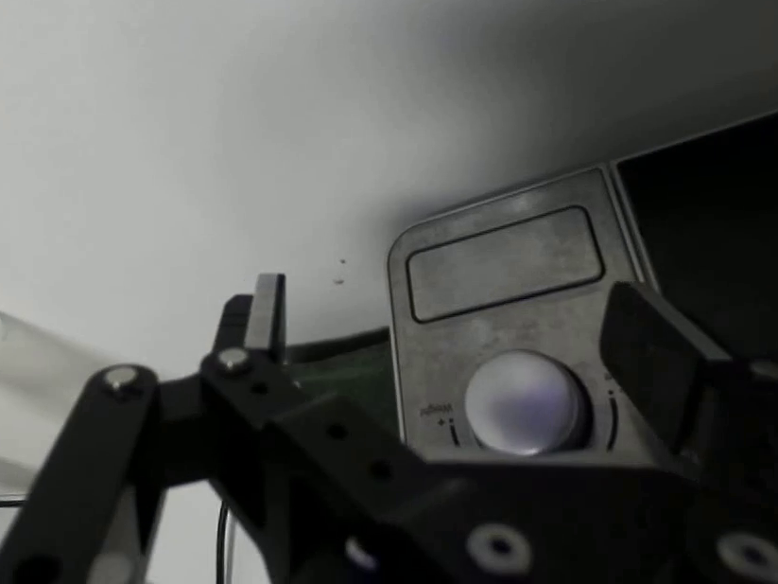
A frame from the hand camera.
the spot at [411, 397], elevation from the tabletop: 8 centimeters
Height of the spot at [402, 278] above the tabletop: 3 centimeters
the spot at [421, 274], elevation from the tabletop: 3 centimeters
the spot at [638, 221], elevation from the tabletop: 4 centimeters
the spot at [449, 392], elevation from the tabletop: 8 centimeters
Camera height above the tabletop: 14 centimeters
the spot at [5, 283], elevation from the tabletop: 0 centimeters
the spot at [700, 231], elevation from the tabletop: 4 centimeters
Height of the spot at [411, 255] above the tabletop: 3 centimeters
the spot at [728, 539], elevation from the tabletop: 13 centimeters
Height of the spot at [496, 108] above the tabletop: 0 centimeters
